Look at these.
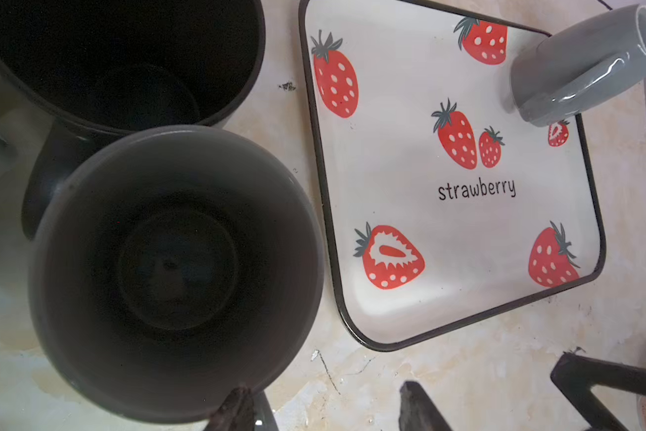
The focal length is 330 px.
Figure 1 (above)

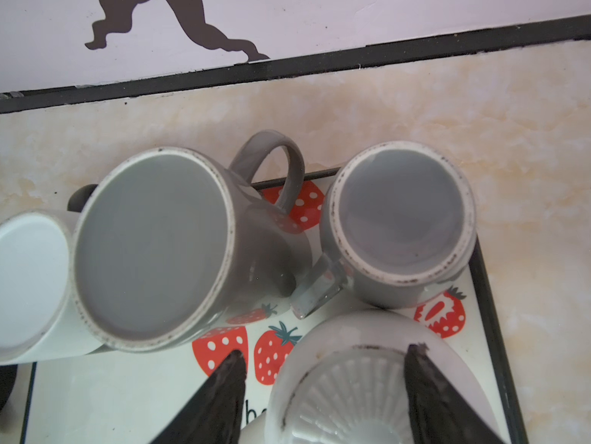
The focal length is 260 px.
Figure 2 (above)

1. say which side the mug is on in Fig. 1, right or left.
Right
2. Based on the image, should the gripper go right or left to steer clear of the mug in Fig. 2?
Right
